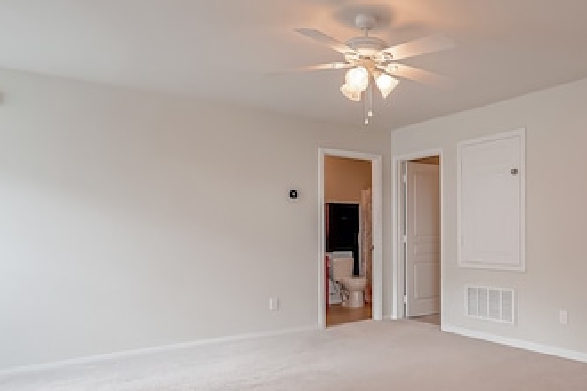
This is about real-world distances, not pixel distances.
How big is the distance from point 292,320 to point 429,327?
5.22 feet

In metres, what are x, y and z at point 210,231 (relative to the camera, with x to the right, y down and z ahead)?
(-0.78, 0.38, 5.07)

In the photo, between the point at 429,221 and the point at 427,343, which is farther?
the point at 429,221

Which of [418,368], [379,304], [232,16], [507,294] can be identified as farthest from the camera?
[379,304]

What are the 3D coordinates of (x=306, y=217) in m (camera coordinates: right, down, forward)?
(0.19, 0.27, 5.59)

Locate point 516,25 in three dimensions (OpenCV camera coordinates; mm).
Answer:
(1429, -1074, 3017)

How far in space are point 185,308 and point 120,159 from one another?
1513 millimetres

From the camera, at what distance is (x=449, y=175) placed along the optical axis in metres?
5.43

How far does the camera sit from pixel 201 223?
5.03 m

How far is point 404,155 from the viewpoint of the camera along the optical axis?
609 centimetres

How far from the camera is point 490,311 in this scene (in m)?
4.80

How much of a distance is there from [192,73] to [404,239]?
3292 mm

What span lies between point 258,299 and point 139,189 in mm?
1619

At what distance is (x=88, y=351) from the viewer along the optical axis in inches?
177

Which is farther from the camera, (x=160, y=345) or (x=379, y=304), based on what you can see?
(x=379, y=304)

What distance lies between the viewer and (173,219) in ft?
16.1

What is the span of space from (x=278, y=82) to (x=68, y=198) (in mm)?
2041

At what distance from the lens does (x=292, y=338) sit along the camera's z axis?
5.11 metres

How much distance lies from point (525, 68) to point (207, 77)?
2636mm

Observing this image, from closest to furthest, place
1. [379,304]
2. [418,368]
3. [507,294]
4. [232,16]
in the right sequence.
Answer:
1. [232,16]
2. [418,368]
3. [507,294]
4. [379,304]

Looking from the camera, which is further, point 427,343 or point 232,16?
point 427,343

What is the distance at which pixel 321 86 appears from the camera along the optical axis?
4.44 m

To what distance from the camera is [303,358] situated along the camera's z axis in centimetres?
433
